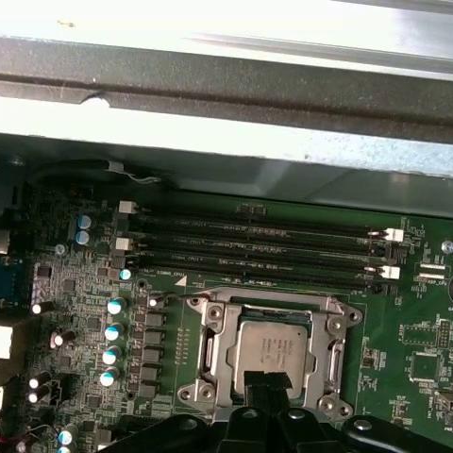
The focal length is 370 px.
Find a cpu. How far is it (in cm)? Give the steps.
Position in the image: (268, 356)
Endpoints: (235, 356), (305, 360)
Size in pixels = √((305 - 235)² + (360 - 356)²) = 70 px
Actual size ≈ 4.0 cm
Depth = focal length × actual size / size in pixels = 370 × 4.0 / 70 = 21.1 cm
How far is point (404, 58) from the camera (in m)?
0.245
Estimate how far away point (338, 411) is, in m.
0.216
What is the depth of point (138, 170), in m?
0.188
